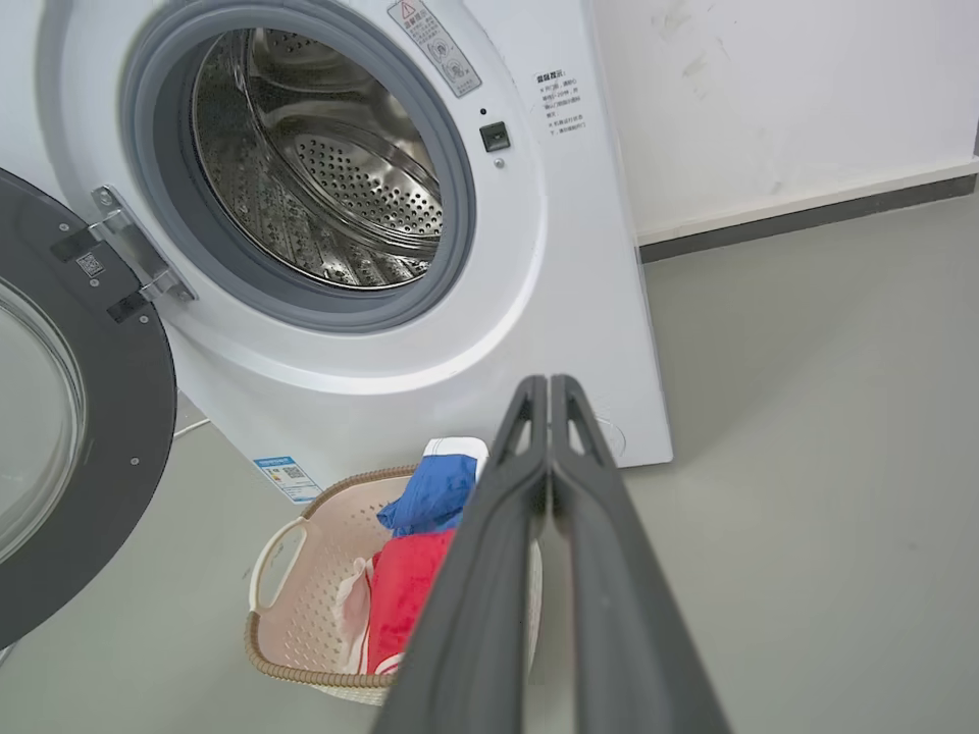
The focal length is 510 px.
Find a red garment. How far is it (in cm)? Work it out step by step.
Position in the image: (410, 559)
Opposite edges: (367, 658), (418, 534)
Size in the image = √((418 − 367)² + (658 − 534)²) = 134 px
Actual size ≈ 13.9 cm
Depth = focal length × actual size / size in the image = 510 × 13.9 / 134 = 52.9 cm
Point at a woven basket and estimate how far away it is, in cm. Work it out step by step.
Position in the image: (293, 635)
Opposite edges: (317, 688), (336, 484)
Size in the image = √((336 − 317)² + (688 − 484)²) = 205 px
Actual size ≈ 23.6 cm
Depth = focal length × actual size / size in the image = 510 × 23.6 / 205 = 58.7 cm
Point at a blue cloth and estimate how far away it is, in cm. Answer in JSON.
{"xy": [424, 511], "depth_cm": 58.2}
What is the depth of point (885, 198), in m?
1.01
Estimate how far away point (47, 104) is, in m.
0.45
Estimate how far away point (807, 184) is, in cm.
100.6
